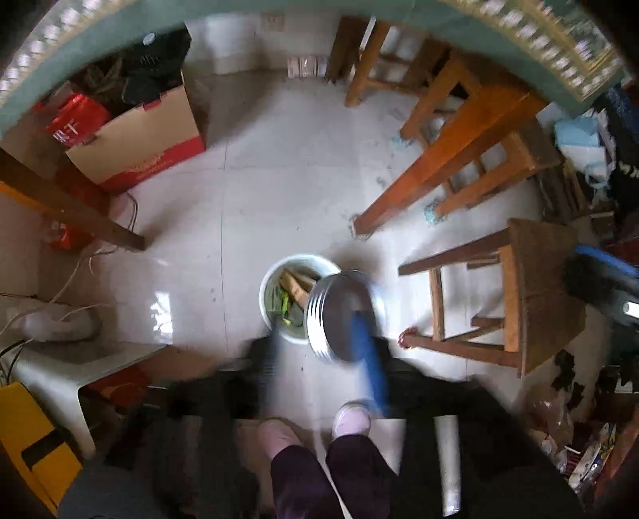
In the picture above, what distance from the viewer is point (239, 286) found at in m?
0.621

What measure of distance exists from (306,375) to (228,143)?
73.4cm

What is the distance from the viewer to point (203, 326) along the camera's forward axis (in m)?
0.583

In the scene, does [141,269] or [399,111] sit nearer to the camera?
[141,269]

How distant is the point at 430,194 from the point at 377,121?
1.105 feet

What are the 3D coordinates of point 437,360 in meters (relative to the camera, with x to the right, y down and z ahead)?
(0.396, 0.343, 0.699)

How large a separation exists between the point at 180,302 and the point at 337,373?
47.3cm

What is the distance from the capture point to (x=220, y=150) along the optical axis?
67.5cm

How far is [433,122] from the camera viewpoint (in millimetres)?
814

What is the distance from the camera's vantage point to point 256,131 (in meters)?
0.709

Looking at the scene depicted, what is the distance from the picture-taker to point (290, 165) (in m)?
0.707

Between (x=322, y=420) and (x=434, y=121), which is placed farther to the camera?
(x=434, y=121)

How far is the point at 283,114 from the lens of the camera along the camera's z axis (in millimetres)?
738

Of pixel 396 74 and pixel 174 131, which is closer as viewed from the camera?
pixel 174 131

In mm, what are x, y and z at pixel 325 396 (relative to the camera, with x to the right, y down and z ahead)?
(18, 389, 608)

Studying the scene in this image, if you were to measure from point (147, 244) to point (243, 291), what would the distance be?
327 millimetres

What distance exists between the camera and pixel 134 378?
1.521 ft
